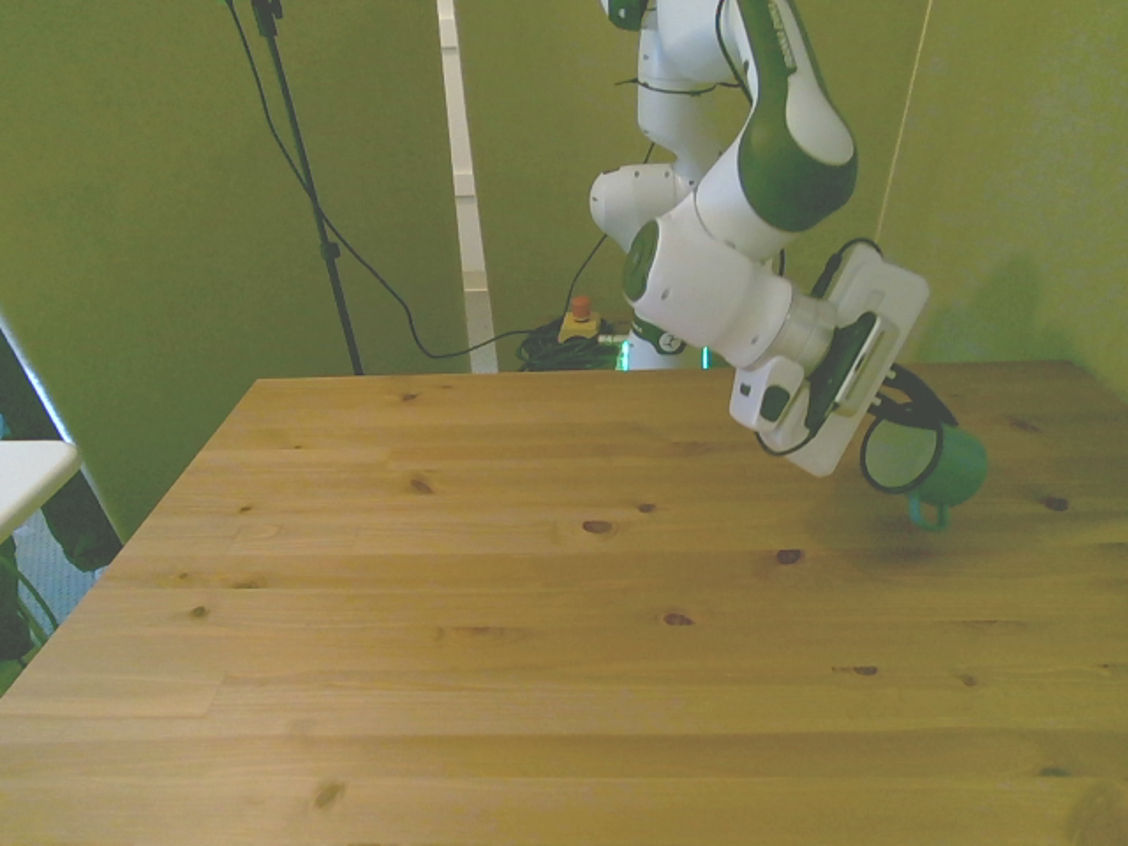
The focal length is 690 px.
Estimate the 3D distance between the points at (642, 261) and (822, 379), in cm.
19.6
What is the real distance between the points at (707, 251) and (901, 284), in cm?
18.5
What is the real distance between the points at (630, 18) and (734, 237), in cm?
40.6
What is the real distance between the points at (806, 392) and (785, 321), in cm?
7.1
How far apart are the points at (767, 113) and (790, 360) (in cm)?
19.4
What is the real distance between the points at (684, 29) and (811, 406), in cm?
37.8
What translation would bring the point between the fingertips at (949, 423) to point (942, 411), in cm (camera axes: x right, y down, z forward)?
-1.5, -1.1, -1.6
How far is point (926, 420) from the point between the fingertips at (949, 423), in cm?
3.4
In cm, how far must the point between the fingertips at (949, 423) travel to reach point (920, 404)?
4.6
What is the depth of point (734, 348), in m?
0.590
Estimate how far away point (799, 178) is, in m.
0.519
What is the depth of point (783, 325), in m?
0.571
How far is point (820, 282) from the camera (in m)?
0.610
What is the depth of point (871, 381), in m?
0.618
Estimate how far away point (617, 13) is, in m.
0.820
